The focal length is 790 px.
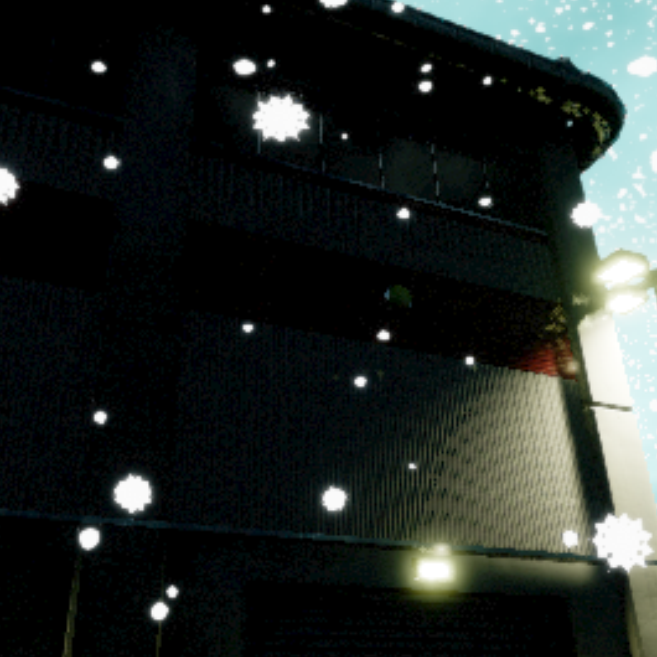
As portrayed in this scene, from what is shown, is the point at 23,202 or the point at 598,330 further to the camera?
the point at 598,330

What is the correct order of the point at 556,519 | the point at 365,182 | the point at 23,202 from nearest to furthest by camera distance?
the point at 23,202 → the point at 556,519 → the point at 365,182

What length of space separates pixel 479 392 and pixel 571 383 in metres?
2.01

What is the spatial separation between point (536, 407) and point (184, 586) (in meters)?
6.47

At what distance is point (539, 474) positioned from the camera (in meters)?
12.4

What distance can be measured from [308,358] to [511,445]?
356cm

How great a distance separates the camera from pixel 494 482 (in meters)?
12.0

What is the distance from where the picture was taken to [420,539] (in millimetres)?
11023

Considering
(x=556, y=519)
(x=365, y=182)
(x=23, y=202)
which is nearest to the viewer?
(x=23, y=202)

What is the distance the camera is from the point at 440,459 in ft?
38.5

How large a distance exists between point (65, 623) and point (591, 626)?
7.37 metres

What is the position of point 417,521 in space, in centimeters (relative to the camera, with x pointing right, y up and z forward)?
(124, -266, 1112)

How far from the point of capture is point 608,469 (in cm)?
1284

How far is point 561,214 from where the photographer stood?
15.1 metres

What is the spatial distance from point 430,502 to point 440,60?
7.84m

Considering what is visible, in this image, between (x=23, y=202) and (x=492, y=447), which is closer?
(x=23, y=202)

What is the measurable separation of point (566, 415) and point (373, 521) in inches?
168

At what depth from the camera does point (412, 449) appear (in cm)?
1159

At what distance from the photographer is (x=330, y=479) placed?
10.8 m

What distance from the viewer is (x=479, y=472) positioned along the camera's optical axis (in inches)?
471

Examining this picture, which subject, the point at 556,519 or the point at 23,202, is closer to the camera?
the point at 23,202

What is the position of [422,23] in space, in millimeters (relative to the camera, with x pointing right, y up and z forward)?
(1673, 5389, 13829)

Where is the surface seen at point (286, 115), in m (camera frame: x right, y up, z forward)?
(-0.11, 0.56, 2.05)
